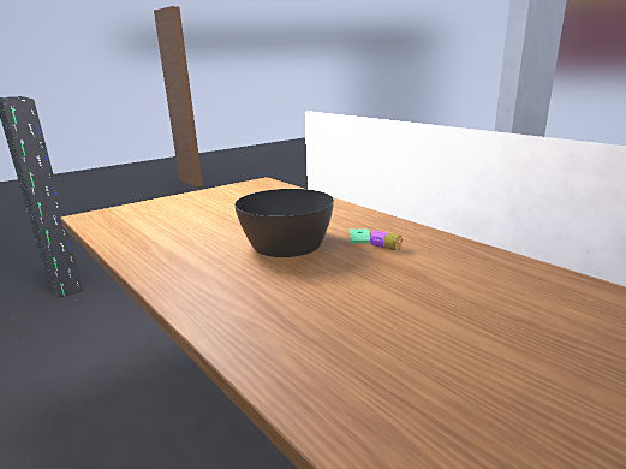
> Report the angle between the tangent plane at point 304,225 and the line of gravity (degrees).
13 deg
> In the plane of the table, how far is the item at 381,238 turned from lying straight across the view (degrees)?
37 deg
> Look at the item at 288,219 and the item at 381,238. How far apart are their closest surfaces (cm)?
9.4 centimetres
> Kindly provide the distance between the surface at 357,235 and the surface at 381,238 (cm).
8.5 centimetres
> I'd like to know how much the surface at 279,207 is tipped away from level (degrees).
73 deg
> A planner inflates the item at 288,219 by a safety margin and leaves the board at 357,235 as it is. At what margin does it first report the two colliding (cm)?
5.9 centimetres
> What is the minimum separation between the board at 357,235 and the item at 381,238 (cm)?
0.9 centimetres
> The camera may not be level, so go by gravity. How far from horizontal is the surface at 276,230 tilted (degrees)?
76 deg
